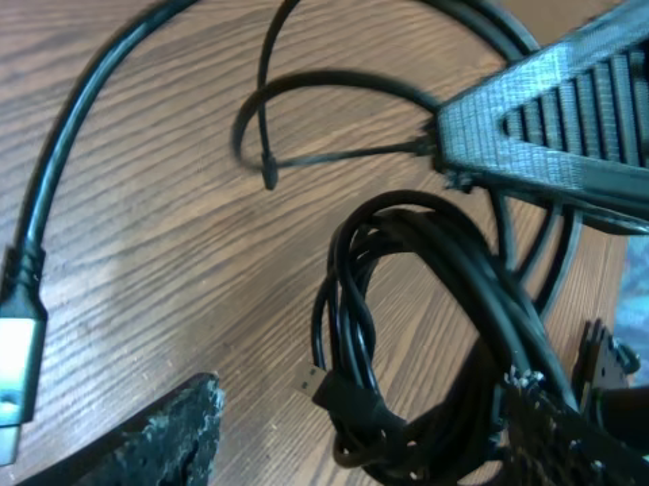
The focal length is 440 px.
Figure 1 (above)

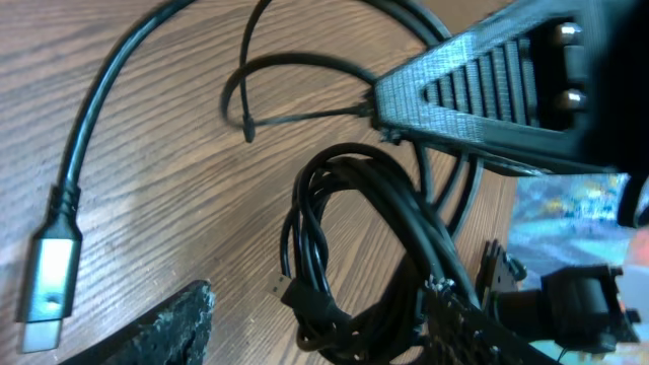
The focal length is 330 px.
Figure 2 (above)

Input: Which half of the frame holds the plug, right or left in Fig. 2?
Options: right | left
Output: left
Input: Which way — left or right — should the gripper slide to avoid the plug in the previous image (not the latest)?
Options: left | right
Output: right
